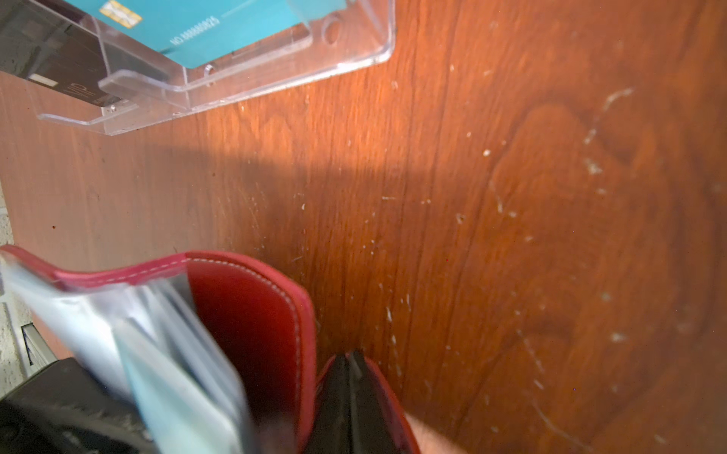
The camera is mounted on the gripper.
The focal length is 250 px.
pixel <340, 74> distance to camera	8 cm
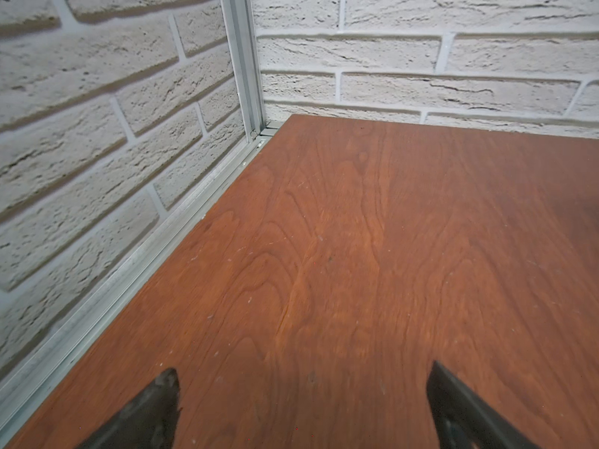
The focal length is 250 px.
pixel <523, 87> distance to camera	35 cm
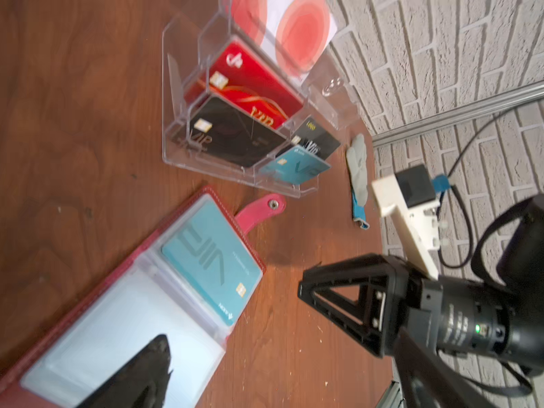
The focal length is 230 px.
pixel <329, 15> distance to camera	19 cm
